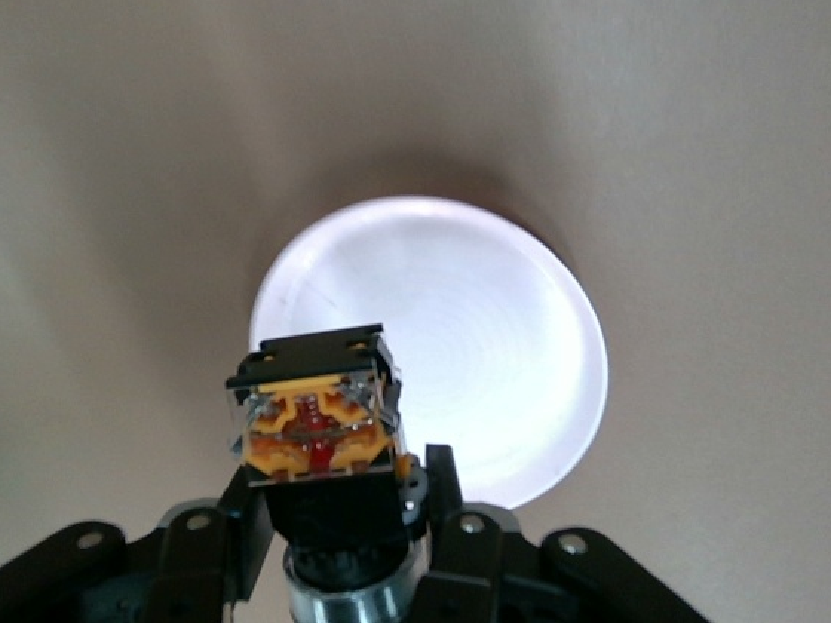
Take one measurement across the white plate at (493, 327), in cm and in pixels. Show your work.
Real size: about 17.5 cm
Edges: (307, 229), (592, 435)
Apparent size = sqrt((592 - 307)^2 + (435 - 229)^2) = 352 px
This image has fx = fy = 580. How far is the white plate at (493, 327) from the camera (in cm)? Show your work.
Depth = focal length * real size / apparent size = 580 * 17.5 / 352 = 28.8 cm
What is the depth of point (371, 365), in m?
0.125
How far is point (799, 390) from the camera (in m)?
0.277
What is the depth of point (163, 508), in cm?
38.2
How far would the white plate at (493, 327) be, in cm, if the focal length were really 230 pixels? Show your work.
Depth = focal length * real size / apparent size = 230 * 17.5 / 352 = 11.4 cm
